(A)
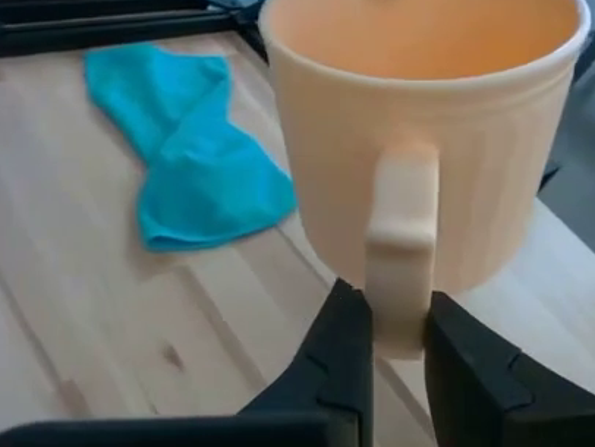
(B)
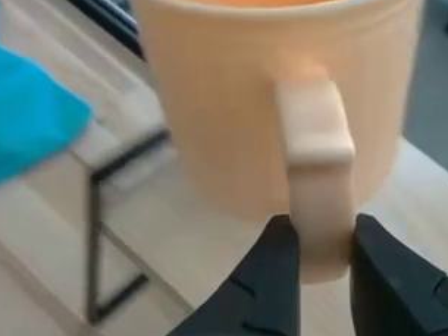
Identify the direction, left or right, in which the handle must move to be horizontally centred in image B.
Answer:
Left.
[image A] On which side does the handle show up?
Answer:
Right.
